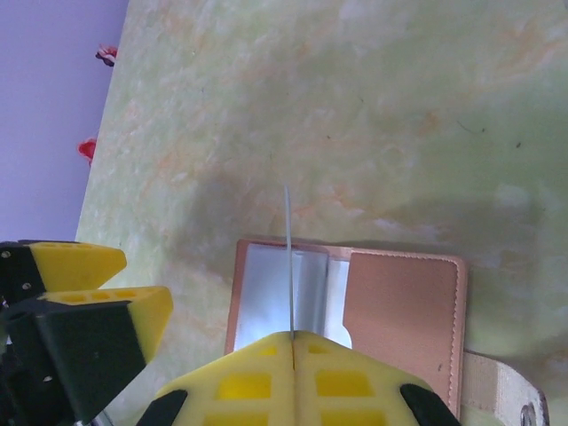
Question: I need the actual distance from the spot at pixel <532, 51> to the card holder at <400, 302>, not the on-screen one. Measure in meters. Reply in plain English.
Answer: 0.129 m

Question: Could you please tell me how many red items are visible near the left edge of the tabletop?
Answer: There are two red items near the left edge of the tabletop.

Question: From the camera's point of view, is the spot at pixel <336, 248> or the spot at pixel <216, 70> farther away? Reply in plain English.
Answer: The spot at pixel <216, 70>, I'd say.

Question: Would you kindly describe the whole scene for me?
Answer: A yellow and black gripper is above a marbled surface in green and peach tones, holding a thin, needle-like piece upright in its jaws. Beneath it lies an open brown holder with stitched edges and a clear plastic pocket. Another yellow and black gripper is at the left, and a purplish area lies beyond the edge of the surface.

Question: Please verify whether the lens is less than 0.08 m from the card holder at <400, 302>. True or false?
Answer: false

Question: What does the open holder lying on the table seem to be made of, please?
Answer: Brown leather or imitation leather, with clear plastic

